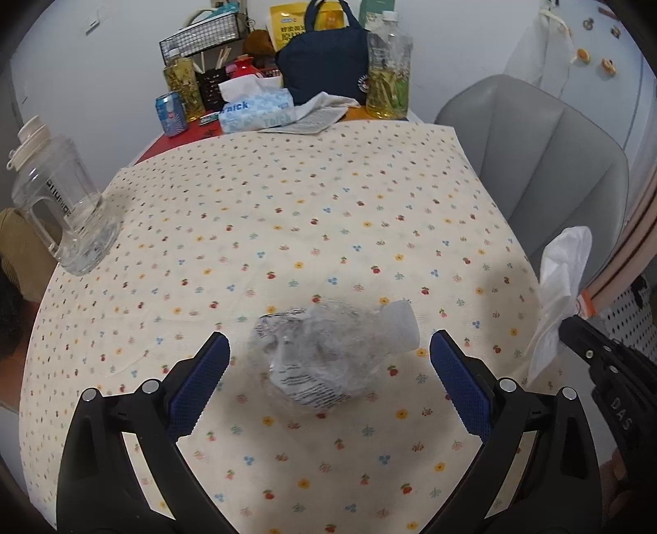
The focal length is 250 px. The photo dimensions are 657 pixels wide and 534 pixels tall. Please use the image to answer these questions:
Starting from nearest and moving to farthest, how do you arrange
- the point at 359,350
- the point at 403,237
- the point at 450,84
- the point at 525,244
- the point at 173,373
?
the point at 173,373 → the point at 359,350 → the point at 403,237 → the point at 525,244 → the point at 450,84

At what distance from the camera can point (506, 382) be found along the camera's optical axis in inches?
2.48

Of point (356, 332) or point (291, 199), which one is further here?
point (291, 199)

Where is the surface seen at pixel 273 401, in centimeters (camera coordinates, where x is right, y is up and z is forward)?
(-3.7, -9.4, 15.0)

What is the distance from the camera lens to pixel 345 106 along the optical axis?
47.2 centimetres

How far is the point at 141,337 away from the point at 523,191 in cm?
68.0

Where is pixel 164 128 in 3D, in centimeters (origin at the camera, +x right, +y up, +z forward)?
(-39.9, 32.7, 45.6)

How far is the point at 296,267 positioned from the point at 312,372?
0.331ft

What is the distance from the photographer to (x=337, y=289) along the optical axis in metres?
0.203

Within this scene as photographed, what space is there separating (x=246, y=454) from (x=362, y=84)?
61.0cm

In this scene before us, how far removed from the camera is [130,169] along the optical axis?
395 mm

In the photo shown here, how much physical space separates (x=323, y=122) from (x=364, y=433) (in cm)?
46.4

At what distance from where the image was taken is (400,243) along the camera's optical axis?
0.231m

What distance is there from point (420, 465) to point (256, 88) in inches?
21.83

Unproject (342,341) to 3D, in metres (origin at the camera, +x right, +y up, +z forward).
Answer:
(0.009, -0.048, 0.150)

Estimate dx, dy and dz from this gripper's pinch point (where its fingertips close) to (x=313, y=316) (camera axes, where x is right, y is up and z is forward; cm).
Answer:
(-0.9, 0.2, 2.6)

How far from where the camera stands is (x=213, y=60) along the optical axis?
492 mm

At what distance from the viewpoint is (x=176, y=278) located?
21.7cm

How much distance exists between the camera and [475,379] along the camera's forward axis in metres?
0.069

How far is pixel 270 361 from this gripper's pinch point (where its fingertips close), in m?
0.065

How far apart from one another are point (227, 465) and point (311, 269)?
172 mm

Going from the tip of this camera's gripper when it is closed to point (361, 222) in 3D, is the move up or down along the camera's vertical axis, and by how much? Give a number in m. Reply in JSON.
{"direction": "up", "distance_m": 0.076}

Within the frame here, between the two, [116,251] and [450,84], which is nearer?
[116,251]

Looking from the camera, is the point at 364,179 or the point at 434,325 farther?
the point at 364,179

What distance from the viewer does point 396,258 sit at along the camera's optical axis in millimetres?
219

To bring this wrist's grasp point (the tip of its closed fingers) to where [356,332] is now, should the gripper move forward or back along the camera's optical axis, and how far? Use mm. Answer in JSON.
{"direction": "forward", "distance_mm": 22}

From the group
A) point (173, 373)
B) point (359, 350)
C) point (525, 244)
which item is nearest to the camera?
point (173, 373)
